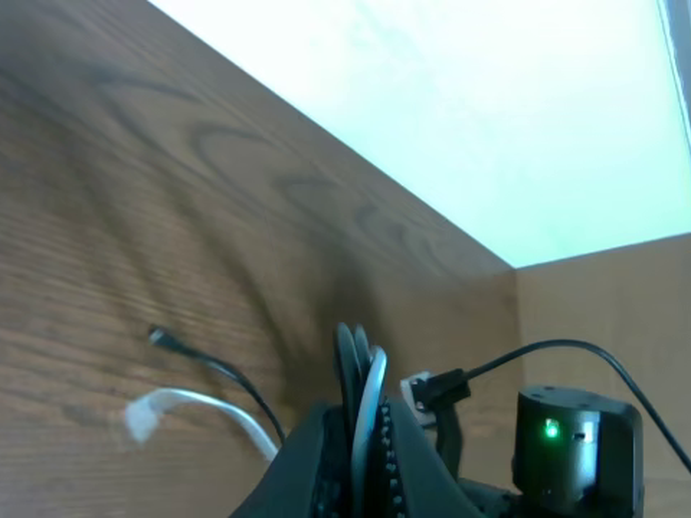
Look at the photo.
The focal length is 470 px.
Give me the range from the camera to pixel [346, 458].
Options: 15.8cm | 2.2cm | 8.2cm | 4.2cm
8.2cm
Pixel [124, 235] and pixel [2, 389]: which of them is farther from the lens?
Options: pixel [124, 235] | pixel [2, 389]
pixel [124, 235]
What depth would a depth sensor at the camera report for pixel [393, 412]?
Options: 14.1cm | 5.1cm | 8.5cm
8.5cm
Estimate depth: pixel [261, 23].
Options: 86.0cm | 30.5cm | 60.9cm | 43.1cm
43.1cm
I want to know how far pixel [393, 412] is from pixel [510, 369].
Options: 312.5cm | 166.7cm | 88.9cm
88.9cm
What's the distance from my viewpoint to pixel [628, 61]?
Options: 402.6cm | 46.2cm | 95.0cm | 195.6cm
46.2cm
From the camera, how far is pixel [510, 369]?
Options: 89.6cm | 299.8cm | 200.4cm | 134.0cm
89.6cm
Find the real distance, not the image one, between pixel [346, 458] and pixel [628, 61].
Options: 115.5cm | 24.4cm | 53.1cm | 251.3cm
53.1cm
